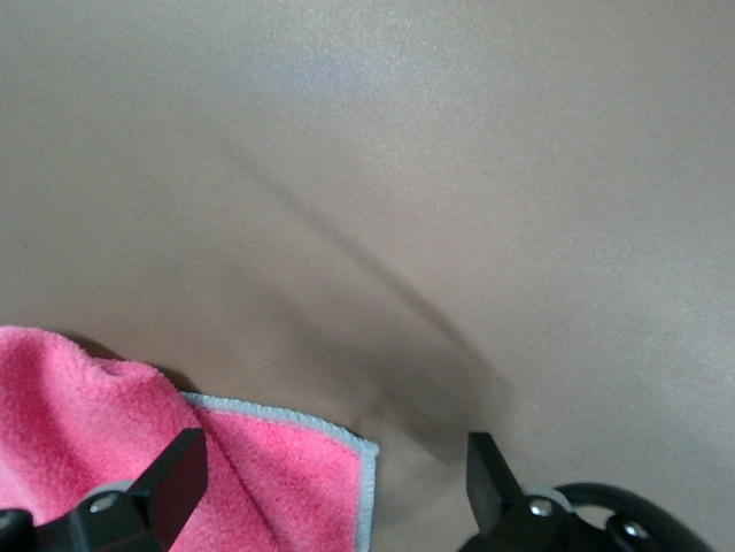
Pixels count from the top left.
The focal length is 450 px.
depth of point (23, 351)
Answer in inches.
About 6.3 inches.
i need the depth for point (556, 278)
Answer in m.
About 0.140 meters.
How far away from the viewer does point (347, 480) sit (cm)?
About 16.2 centimeters.
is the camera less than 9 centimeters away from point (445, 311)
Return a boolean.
False
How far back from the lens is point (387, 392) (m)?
About 0.156 meters.
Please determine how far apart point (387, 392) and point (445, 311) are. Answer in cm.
About 3.6 centimeters.
